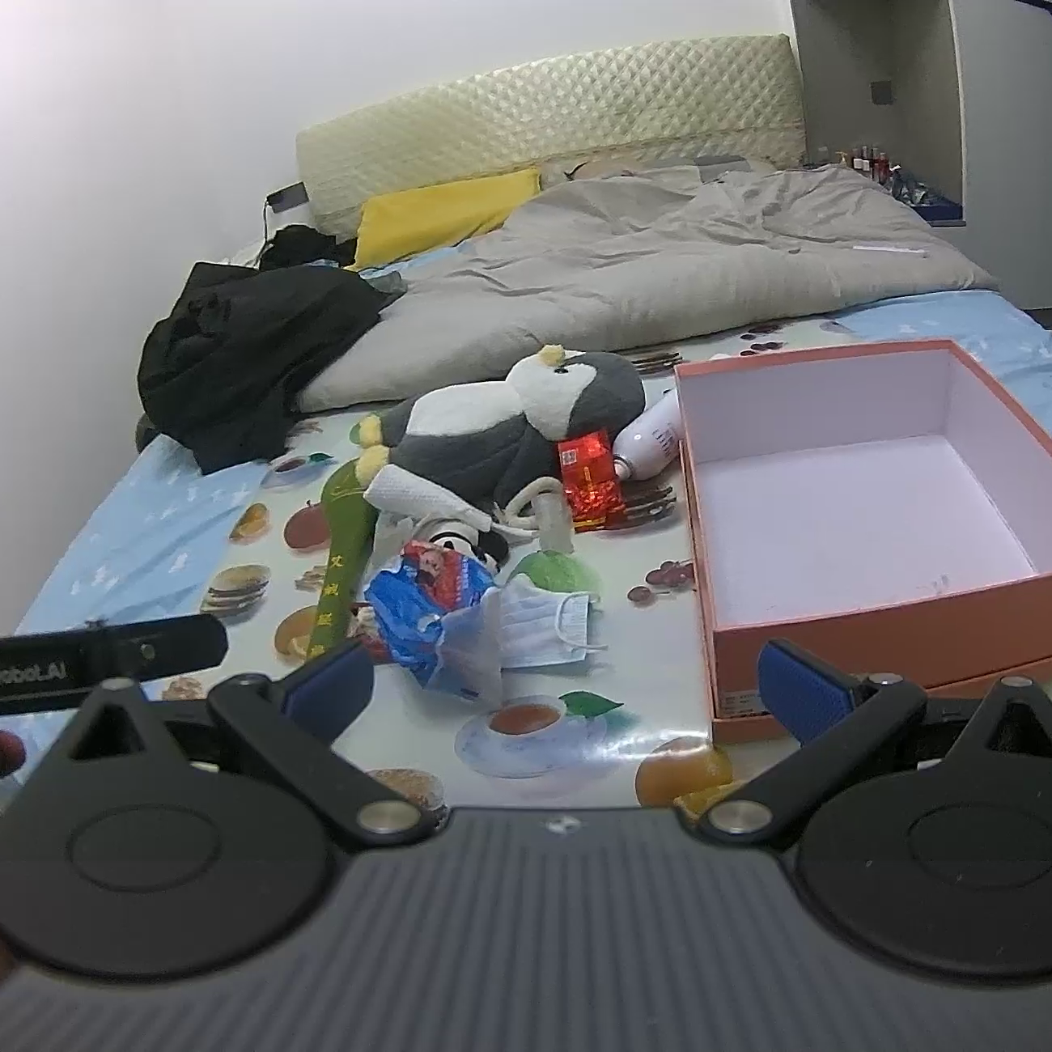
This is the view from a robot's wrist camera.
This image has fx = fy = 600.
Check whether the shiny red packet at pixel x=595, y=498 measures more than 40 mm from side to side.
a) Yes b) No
a
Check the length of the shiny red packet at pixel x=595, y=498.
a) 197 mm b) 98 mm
b
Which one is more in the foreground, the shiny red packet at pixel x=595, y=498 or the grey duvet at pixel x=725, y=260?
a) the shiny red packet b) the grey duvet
a
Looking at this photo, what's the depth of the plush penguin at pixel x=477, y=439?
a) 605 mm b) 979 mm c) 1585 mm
a
